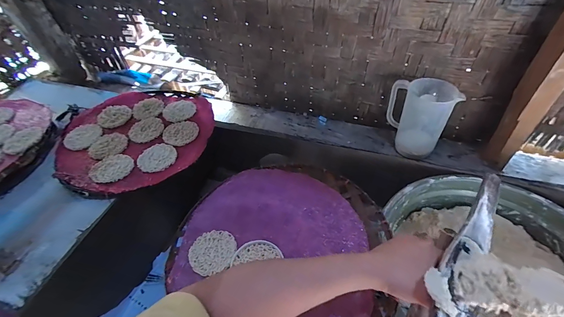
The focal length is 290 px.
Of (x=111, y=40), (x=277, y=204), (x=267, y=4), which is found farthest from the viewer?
(x=111, y=40)

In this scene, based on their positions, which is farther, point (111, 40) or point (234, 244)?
point (111, 40)

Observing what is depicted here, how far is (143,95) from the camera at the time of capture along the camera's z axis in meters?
0.82

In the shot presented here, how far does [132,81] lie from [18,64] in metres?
0.40

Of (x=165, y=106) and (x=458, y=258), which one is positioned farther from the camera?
(x=165, y=106)

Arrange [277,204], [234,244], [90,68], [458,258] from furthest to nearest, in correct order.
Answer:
1. [90,68]
2. [277,204]
3. [234,244]
4. [458,258]

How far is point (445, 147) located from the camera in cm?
79.0

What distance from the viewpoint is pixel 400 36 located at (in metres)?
0.66

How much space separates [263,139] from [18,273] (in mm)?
562

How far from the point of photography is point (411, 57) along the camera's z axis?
690 millimetres

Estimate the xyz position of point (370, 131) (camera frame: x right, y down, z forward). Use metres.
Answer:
(0.273, -0.083, 0.881)

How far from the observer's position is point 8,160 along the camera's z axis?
0.59 metres

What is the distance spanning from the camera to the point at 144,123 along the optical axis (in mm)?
690

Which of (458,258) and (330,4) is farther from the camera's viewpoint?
(330,4)

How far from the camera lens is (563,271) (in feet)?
1.76

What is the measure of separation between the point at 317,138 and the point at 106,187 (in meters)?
0.56

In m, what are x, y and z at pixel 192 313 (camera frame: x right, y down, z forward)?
(-0.091, 0.157, 0.290)

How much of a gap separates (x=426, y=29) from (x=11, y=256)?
906mm

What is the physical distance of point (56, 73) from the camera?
114.0cm

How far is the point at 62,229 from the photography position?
1.735 ft

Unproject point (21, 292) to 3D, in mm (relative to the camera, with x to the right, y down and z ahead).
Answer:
(-408, 210, 450)

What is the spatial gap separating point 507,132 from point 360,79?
0.36 m

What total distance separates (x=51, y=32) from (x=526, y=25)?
1.35 metres
